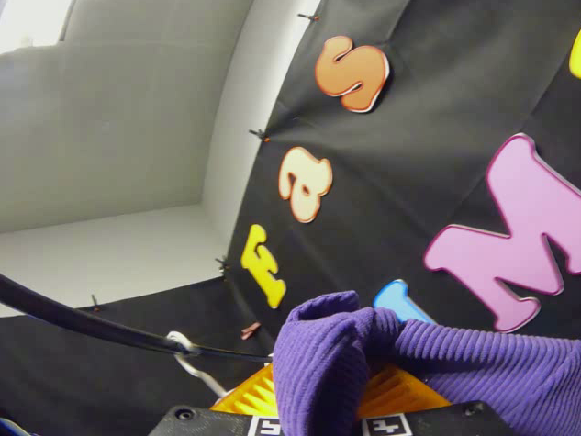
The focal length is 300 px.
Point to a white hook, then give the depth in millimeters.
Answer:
(178,338), 257 millimeters

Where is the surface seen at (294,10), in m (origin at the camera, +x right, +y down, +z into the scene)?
(-0.023, -1.322, 1.274)

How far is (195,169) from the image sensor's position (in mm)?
2498

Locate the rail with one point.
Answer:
(38, 304)

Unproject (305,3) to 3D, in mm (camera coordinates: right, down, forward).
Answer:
(35, -1309, 1187)

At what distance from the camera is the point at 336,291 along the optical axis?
78.8 centimetres

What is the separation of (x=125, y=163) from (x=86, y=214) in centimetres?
64.1

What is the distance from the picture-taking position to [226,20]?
1.62 m

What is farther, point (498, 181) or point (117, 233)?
point (117, 233)

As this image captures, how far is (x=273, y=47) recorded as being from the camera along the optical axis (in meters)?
1.49

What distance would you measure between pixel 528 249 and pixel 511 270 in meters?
0.05

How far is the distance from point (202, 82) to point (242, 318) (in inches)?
72.99

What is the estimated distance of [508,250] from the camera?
1.298ft

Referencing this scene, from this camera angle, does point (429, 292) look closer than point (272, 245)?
Yes

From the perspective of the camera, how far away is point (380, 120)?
0.61m

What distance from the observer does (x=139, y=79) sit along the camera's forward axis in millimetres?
1625

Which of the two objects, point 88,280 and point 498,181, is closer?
point 498,181

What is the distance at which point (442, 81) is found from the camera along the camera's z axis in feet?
1.51

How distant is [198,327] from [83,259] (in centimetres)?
135.5
